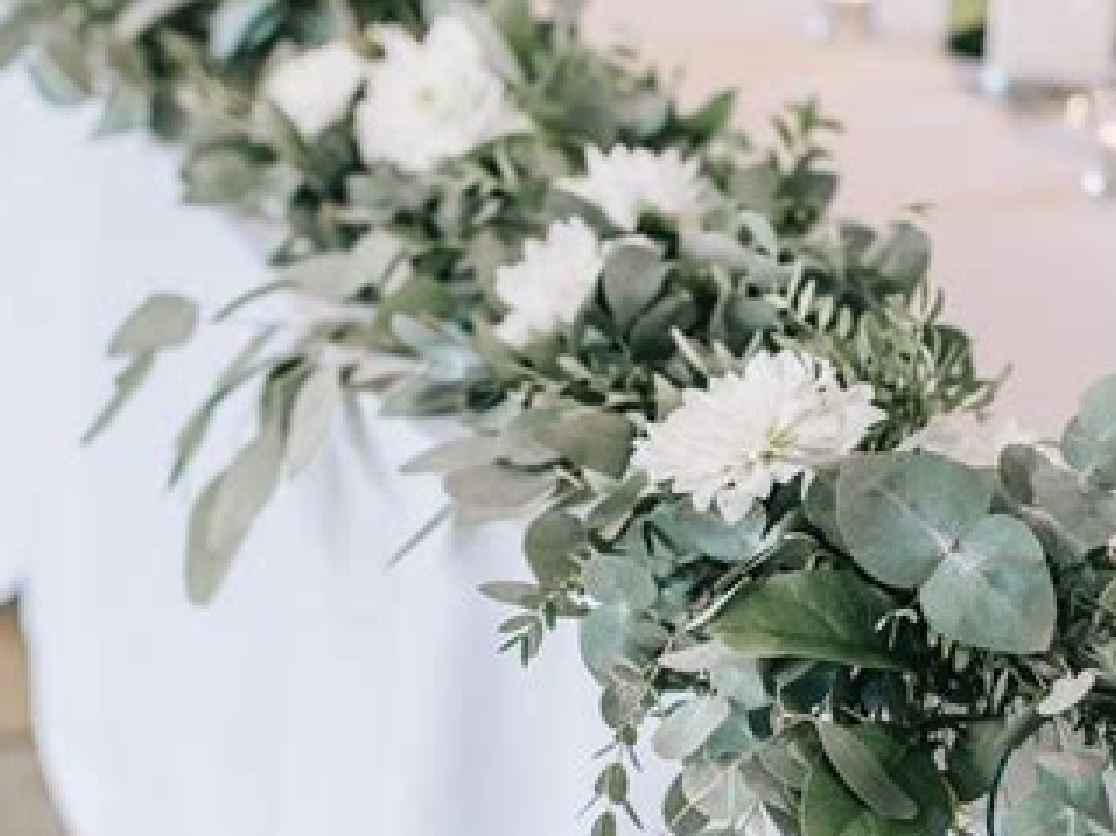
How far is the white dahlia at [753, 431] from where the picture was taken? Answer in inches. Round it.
81 inches

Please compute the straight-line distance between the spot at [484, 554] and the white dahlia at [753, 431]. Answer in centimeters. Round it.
25 centimeters

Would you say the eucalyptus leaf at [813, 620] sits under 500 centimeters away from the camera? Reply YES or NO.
YES

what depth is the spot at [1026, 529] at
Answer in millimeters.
1998 millimeters

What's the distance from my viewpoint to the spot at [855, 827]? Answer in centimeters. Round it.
198 centimeters

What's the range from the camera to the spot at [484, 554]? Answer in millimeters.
2264 millimeters

